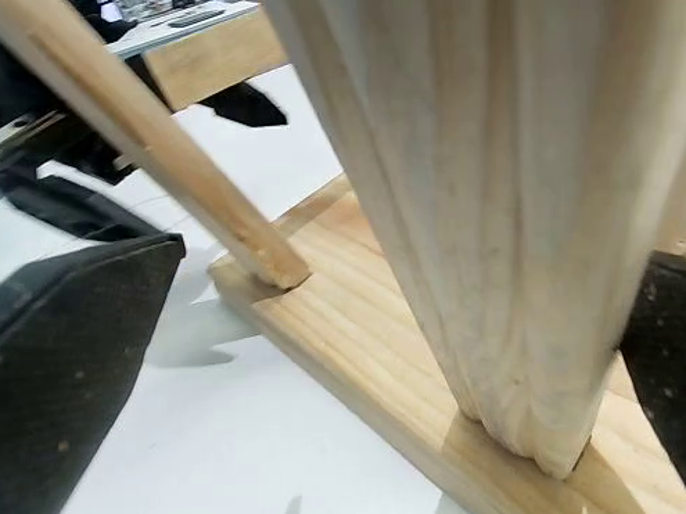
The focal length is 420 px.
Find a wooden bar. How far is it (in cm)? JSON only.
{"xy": [20, 6], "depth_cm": 13.7}
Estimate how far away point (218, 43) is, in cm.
20.7
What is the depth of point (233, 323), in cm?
25.4
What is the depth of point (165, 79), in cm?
19.8
